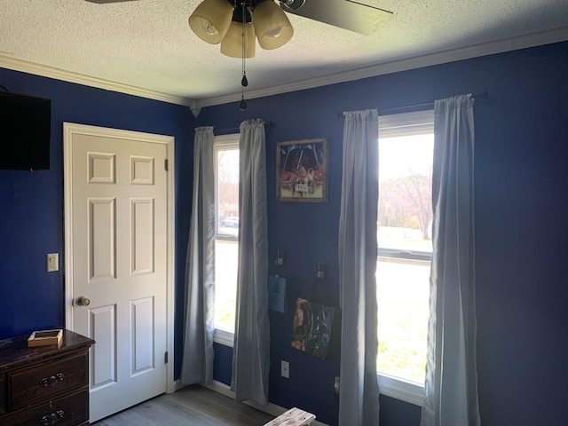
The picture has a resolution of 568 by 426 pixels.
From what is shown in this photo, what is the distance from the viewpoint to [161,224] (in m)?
3.48

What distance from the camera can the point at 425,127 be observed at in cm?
248

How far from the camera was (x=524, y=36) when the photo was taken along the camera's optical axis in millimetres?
2109

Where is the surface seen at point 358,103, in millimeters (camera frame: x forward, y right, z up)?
(2736, 482, 713)

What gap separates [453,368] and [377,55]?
1.79 m

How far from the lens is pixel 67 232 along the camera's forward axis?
9.46 ft

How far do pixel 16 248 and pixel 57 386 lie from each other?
0.90m

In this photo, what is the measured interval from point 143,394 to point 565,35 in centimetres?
368

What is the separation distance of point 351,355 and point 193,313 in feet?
5.02

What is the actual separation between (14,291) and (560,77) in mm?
3319

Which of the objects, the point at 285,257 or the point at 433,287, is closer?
the point at 433,287

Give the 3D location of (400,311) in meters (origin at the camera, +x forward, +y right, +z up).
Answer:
(2.66, 0.74, -0.62)

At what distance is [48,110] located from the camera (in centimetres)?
253

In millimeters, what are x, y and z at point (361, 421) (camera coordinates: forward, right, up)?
(2584, 477, -1279)

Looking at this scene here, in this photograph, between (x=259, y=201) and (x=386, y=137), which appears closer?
(x=386, y=137)

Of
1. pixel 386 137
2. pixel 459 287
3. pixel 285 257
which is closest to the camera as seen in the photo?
pixel 459 287

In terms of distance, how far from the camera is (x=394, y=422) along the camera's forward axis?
8.52ft

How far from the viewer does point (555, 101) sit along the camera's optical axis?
2070mm

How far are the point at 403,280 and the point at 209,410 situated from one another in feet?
6.16

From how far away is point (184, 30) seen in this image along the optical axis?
80.4 inches

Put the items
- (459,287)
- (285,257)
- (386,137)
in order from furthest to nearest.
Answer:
(285,257)
(386,137)
(459,287)

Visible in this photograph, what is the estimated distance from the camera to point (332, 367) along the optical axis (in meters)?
2.88

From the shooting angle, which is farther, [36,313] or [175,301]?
[175,301]
